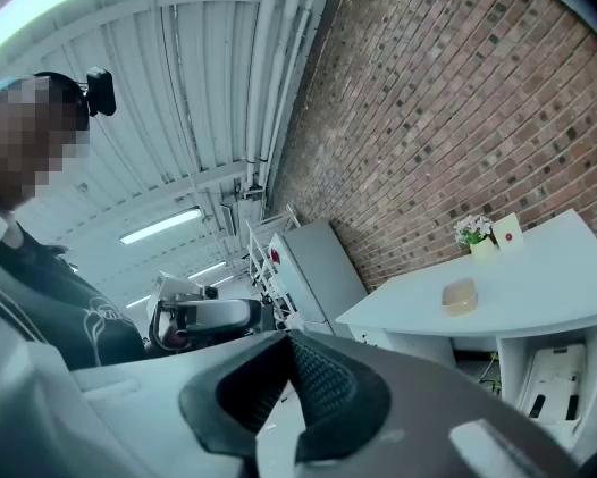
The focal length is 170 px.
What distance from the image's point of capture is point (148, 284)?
3612 mm

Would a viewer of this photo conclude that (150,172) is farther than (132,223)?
No

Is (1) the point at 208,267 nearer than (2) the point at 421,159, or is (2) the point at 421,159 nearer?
(2) the point at 421,159

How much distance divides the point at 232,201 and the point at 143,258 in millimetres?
2537

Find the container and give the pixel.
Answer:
(457, 294)

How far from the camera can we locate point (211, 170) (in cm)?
208.5

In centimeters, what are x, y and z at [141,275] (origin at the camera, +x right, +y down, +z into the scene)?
(-378.5, 84.2, 314.7)

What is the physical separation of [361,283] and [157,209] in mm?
2867

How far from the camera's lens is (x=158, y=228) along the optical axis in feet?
6.22

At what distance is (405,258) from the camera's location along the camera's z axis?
1105 mm

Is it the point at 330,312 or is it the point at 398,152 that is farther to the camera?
the point at 330,312

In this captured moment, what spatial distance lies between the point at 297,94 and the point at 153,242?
3485 millimetres

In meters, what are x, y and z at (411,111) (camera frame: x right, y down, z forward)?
(0.600, -0.672, 0.708)

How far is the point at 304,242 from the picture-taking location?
1.49 m

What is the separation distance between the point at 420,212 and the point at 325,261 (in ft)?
2.73

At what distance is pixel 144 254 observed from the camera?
2.86 meters

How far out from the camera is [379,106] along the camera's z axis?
835 mm

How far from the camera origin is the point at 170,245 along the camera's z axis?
10.410 feet
